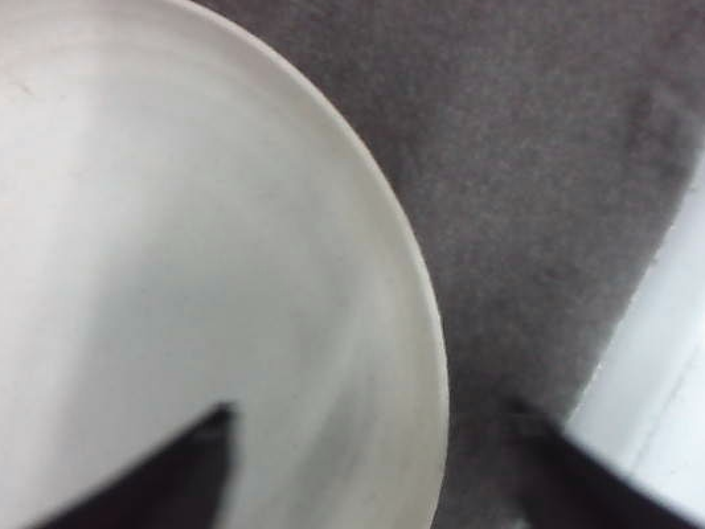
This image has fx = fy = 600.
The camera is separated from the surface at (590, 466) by nine centimetres.
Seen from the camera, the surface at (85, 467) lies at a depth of nineteen centimetres.
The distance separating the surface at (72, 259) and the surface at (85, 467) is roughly seven centimetres.
